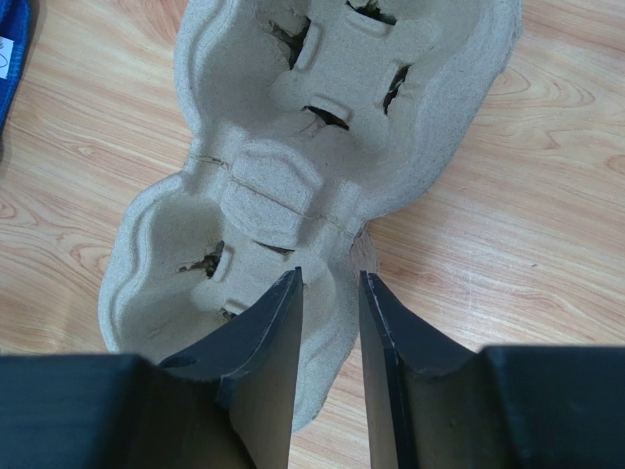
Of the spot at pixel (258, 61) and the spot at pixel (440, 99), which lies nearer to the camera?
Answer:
the spot at pixel (440, 99)
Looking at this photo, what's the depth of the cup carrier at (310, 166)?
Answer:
approximately 14.9cm
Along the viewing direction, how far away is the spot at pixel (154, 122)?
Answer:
approximately 26.3cm
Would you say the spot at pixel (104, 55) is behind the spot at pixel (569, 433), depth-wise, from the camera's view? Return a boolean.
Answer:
true
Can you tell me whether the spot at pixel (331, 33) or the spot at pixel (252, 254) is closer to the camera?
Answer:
the spot at pixel (331, 33)
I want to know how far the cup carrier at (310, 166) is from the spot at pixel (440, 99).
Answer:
approximately 4.9cm
